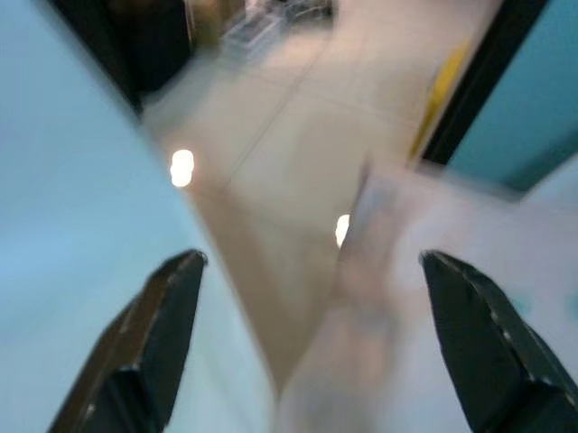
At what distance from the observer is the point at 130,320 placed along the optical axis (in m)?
0.076

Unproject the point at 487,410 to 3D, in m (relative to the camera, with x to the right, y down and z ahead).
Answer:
(0.041, 0.041, 0.077)

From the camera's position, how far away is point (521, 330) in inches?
2.96

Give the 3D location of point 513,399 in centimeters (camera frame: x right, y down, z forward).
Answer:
(4.2, 3.5, 7.0)

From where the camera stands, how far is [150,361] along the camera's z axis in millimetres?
72

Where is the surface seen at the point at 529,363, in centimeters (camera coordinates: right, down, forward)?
(4.5, 2.8, 6.9)

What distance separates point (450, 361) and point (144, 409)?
0.075 meters

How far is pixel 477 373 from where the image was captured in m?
0.082

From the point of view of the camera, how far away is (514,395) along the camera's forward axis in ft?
0.229

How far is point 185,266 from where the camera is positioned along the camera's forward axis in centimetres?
9.6

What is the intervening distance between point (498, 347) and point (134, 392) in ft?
0.239

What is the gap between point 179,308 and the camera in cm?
9.0

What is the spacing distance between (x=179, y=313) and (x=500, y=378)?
0.072 metres

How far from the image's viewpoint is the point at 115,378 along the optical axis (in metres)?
0.065

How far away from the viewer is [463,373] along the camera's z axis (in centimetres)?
8.8
